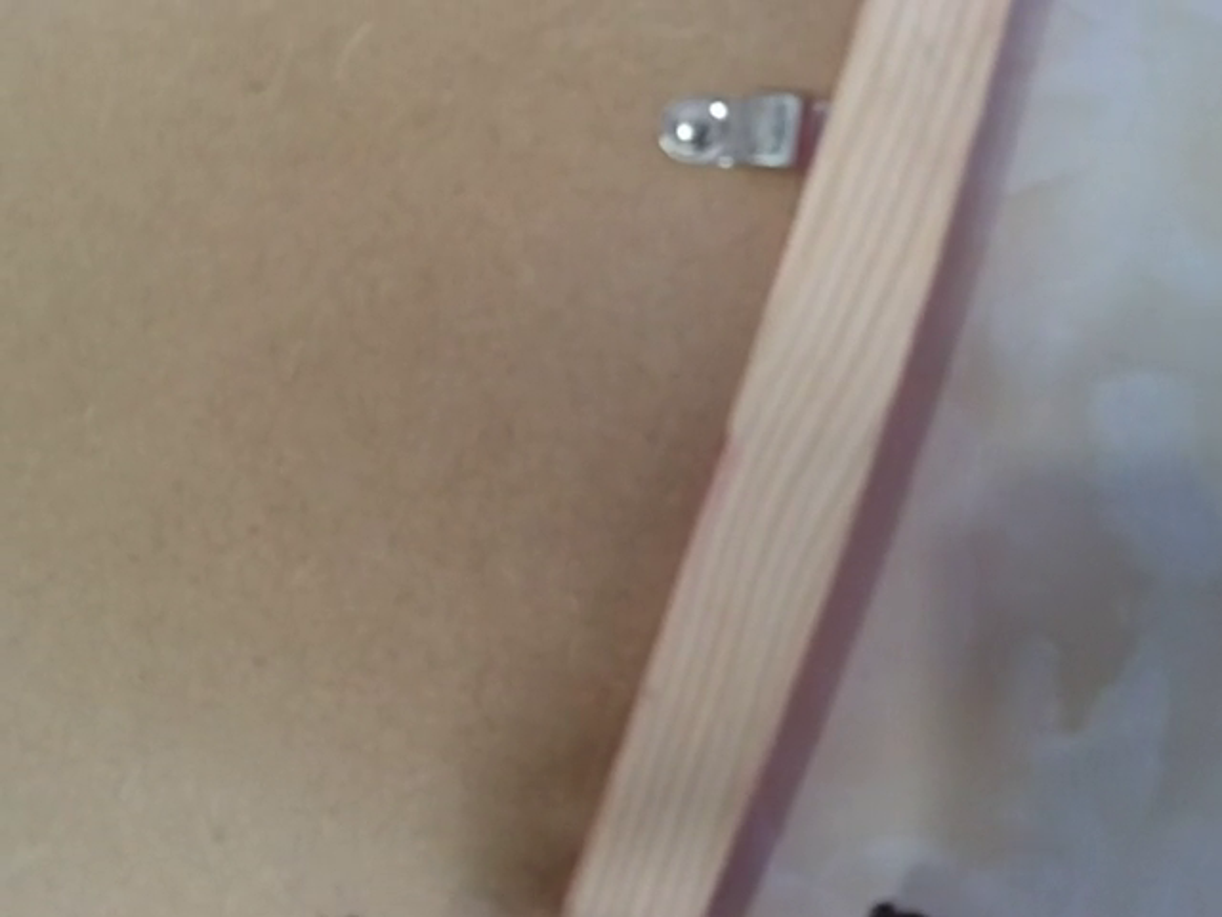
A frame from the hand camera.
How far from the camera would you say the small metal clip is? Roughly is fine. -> 4 inches.
